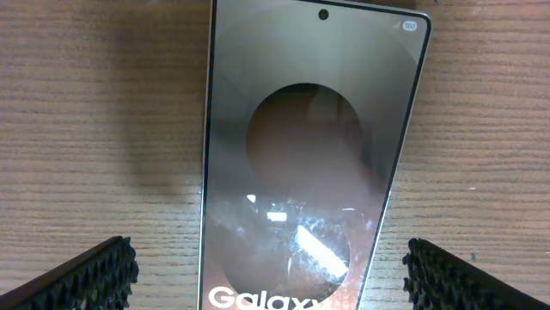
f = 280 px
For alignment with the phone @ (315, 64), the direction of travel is right.
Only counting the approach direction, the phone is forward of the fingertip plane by 3.3 cm.
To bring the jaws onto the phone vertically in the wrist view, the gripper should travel 5.8 cm up.
